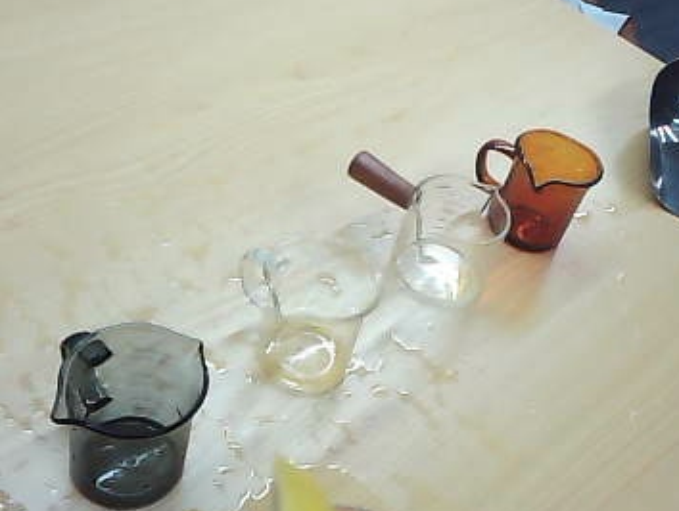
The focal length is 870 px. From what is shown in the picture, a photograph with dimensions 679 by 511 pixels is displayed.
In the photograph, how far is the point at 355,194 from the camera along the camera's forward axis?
1.893ft

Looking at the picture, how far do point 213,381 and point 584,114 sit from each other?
1.374 feet

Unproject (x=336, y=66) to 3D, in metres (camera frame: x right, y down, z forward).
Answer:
(-0.002, -0.150, 0.688)

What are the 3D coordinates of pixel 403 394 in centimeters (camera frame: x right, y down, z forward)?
(3.5, 7.5, 46.6)

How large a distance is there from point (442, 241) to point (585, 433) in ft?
0.509

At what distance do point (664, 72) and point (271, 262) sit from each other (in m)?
0.393

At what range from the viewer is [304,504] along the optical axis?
10.7cm

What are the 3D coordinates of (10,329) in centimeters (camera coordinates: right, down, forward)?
(-16.4, 3.7, 44.5)

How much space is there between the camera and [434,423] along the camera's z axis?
456 millimetres

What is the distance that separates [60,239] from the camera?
1.630 ft

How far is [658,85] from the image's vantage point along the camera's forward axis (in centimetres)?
69.6

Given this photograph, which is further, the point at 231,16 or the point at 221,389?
the point at 231,16

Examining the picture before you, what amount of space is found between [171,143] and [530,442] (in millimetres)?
297

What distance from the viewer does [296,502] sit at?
10.7 centimetres

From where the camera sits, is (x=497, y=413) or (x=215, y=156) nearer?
(x=497, y=413)

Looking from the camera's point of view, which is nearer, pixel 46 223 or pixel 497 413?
pixel 497 413

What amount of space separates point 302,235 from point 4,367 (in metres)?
0.188

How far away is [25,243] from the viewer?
489 mm

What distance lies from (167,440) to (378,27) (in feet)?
1.585

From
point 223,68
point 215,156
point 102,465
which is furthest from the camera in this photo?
point 223,68

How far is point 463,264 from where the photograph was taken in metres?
0.548

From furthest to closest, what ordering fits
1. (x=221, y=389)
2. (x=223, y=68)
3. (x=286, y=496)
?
(x=223, y=68)
(x=221, y=389)
(x=286, y=496)

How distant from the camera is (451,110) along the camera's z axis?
2.219ft
